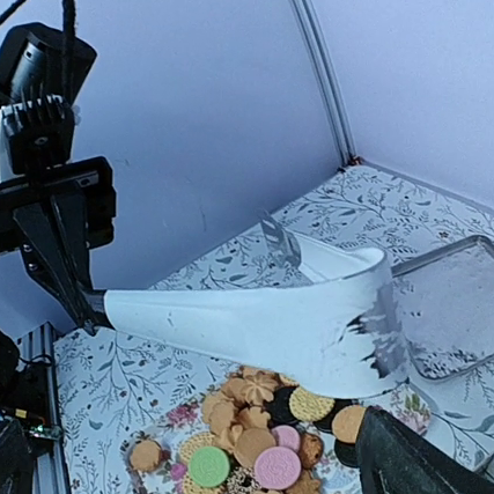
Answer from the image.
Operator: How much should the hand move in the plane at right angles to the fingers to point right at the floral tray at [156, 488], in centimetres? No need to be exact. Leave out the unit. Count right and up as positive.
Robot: [-4, -32]
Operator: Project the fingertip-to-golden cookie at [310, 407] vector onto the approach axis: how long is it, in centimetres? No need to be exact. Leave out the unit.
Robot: 19
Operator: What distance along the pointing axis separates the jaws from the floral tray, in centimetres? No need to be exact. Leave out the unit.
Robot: 16
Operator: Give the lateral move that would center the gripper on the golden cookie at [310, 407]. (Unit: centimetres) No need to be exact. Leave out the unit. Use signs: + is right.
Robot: 12
